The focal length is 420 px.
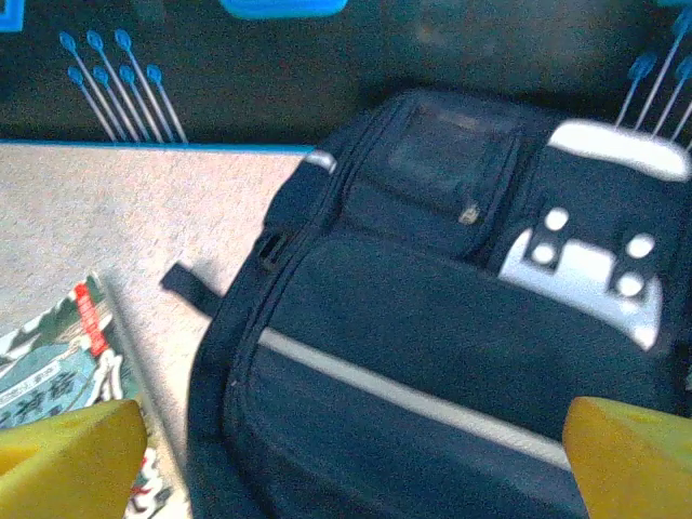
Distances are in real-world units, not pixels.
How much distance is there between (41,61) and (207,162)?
0.23 meters

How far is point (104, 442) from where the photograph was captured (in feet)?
0.26

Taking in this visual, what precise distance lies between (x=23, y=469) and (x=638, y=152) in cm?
41.9

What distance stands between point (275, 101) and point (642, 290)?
39.9cm

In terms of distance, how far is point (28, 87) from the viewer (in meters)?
0.54

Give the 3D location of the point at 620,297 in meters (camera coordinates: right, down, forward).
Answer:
(0.187, 0.023, 0.288)

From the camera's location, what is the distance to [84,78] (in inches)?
19.97

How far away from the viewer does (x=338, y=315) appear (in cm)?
27.4

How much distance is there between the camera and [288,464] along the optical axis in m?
0.23

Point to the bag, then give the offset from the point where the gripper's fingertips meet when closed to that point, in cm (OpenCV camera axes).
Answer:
(433, 346), offset (5.1, 1.6, 16.6)

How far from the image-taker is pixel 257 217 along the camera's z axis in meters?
0.44

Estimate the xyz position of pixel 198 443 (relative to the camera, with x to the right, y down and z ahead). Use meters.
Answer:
(-0.084, 0.102, 0.237)

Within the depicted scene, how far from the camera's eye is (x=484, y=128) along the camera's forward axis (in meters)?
0.38

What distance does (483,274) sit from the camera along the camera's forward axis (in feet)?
0.94

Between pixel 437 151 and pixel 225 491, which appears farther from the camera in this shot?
pixel 437 151

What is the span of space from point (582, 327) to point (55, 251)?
1.630 feet

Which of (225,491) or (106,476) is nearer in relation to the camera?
(106,476)

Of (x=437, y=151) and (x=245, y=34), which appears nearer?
(x=437, y=151)
